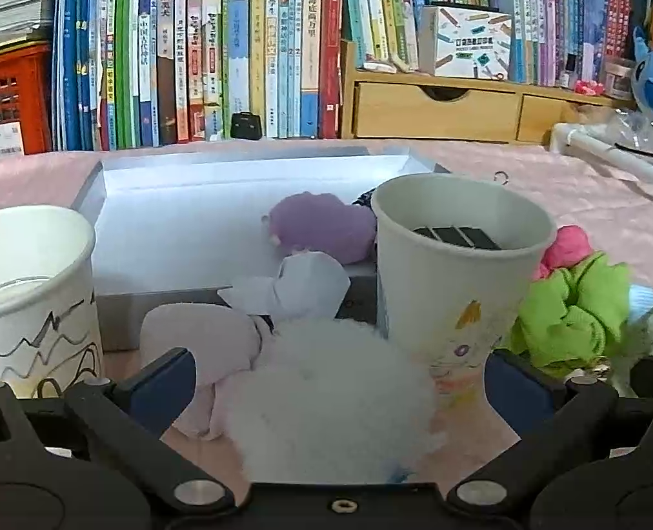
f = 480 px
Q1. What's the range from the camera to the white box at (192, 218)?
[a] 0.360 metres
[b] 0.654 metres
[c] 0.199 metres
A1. a

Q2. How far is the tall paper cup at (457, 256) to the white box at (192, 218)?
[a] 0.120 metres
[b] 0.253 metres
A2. b

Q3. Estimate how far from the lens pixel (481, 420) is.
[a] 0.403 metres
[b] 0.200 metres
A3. b

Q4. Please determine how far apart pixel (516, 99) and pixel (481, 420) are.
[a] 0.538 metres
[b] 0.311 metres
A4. a

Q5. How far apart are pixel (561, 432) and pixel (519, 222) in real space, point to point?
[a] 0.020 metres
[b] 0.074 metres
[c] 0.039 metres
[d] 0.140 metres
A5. d

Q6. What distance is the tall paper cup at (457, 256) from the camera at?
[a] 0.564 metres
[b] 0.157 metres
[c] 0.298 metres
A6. b

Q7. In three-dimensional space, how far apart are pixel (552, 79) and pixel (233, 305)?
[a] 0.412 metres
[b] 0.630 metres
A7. b

